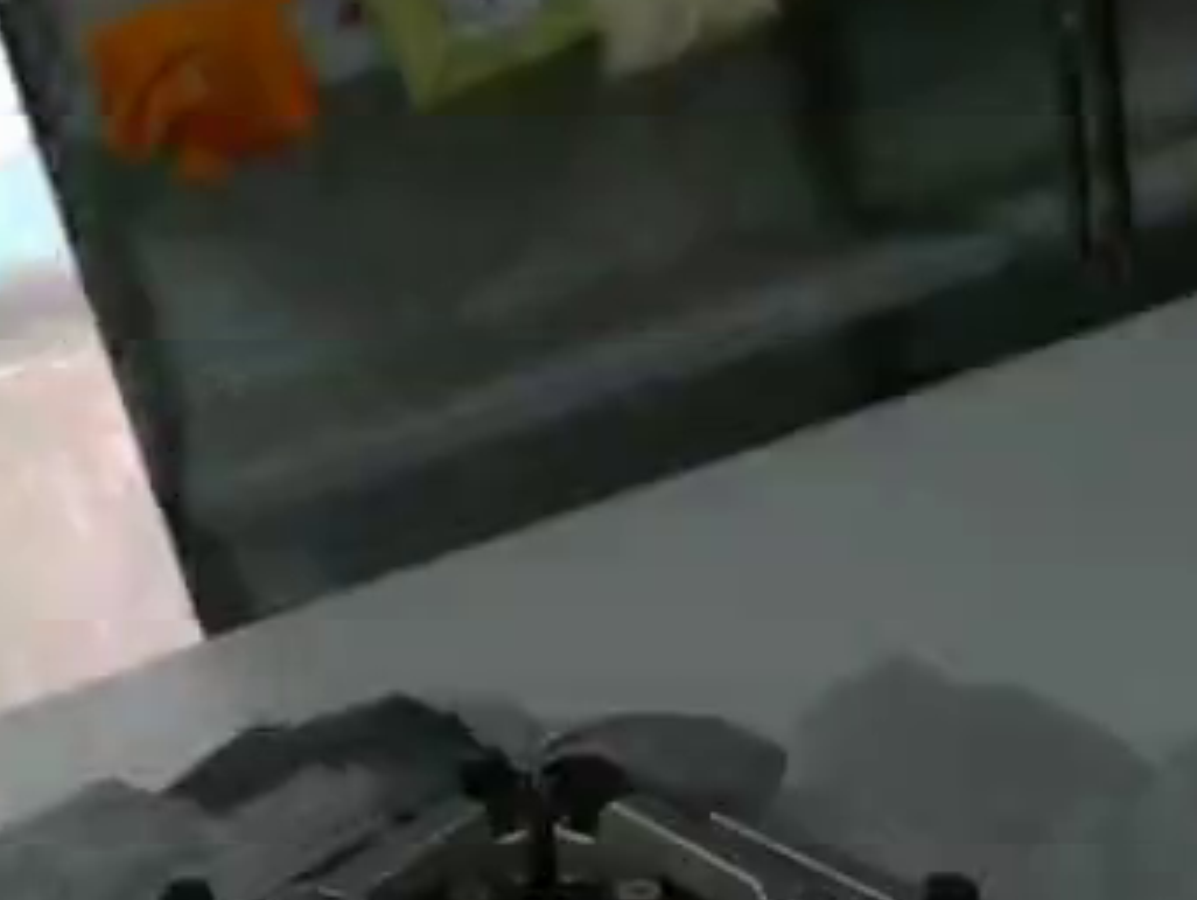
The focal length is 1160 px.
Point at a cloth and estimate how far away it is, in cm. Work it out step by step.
Location: (204, 82)
Opposite edges: (99, 106), (304, 60)
Span in the image = √((304 - 99)² + (106 - 60)²) = 210 px
Actual span ≈ 18.4 cm
Distance from the camera = focal length · actual span / span in the image = 1160 · 18.4 / 210 = 101.6 cm
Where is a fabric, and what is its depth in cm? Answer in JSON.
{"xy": [477, 1], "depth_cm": 105.6}
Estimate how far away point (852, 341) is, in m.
1.60
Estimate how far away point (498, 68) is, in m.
1.06
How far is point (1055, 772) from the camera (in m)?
0.32
